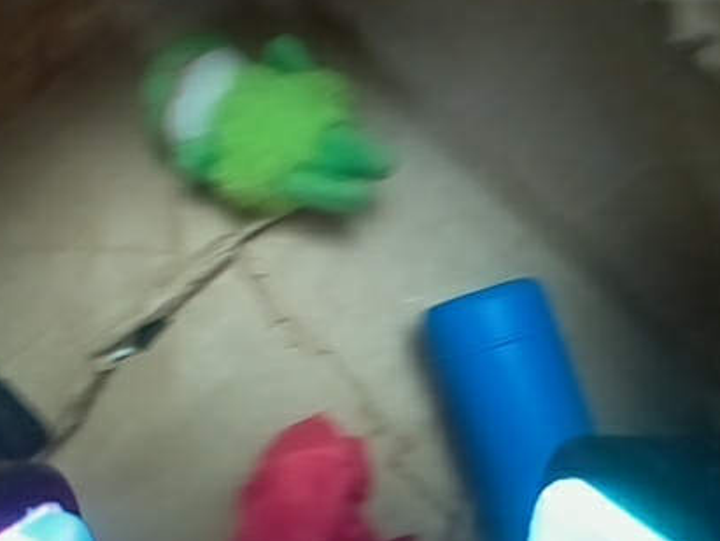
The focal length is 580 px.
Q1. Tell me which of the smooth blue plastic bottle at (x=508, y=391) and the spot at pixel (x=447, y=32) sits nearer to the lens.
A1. The smooth blue plastic bottle at (x=508, y=391).

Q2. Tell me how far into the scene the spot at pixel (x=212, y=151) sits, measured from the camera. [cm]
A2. 15.9 centimetres.

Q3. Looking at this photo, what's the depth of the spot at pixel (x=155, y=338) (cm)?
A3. 17.1 centimetres.

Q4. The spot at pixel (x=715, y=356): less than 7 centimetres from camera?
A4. No.

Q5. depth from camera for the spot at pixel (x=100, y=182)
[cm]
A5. 18.0 centimetres.

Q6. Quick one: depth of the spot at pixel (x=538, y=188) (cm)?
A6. 18.0 centimetres.

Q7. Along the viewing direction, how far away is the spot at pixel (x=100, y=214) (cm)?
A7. 17.7 centimetres.

